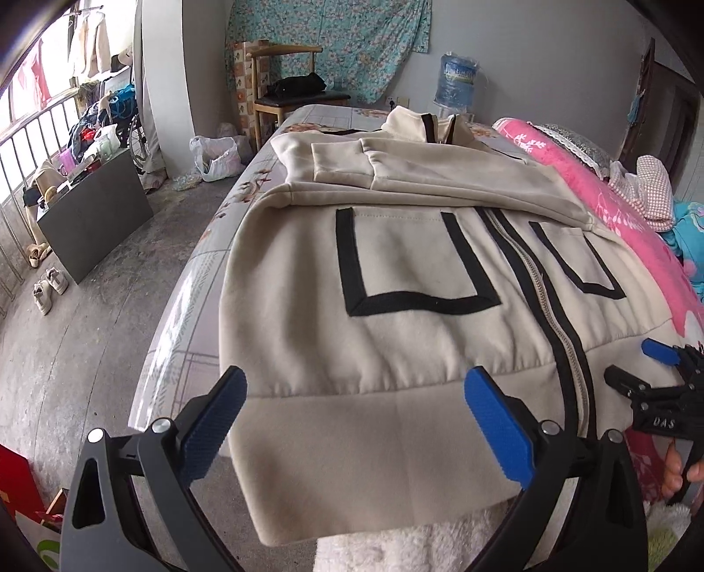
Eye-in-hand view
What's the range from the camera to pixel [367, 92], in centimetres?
Depth: 145.2 centimetres.
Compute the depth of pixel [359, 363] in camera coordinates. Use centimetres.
The depth is 15.1 centimetres.
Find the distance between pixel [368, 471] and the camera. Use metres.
It's 0.120 metres away.
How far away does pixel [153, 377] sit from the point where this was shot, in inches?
The camera is 5.6 inches from pixel [153, 377].
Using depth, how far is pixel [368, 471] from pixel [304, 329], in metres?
0.091 metres or so.
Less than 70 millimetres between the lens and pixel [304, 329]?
No
